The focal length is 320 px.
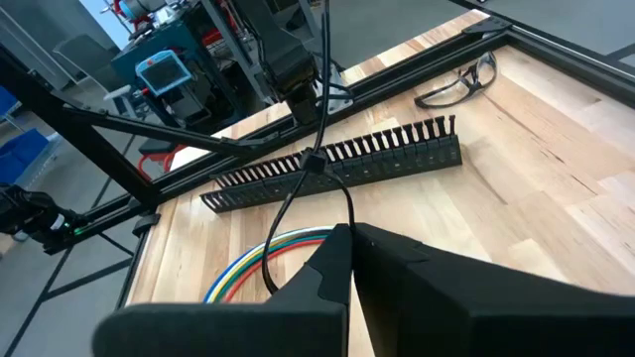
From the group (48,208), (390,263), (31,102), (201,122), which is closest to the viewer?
(390,263)

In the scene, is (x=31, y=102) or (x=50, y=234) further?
(x=50, y=234)

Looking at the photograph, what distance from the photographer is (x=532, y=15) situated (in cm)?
208.4

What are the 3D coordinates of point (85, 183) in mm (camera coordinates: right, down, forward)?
(-2255, 33, 3084)

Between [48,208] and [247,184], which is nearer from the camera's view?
[247,184]

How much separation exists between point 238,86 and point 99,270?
182.6cm

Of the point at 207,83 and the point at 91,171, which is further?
the point at 91,171

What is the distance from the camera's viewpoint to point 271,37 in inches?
19.58

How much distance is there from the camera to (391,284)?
71mm

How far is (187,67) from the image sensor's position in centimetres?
227.4

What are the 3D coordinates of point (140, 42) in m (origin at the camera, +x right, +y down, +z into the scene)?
(-1.207, -0.936, 2.156)

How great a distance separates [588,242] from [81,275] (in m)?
2.738

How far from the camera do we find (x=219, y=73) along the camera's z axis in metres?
2.391

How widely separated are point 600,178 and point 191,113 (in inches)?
103.44

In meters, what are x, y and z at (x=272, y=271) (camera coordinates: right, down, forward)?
(-0.060, 0.118, 0.417)

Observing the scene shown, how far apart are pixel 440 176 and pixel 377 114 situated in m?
0.191

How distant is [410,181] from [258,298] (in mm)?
245

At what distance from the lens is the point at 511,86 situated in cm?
47.2

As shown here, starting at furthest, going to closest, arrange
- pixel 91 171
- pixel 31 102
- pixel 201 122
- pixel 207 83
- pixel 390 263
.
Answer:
pixel 91 171
pixel 201 122
pixel 207 83
pixel 31 102
pixel 390 263

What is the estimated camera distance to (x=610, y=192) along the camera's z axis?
31.2 cm

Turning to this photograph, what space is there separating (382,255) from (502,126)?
42.9 cm

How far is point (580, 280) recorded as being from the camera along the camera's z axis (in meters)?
0.273

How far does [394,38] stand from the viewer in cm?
270.8
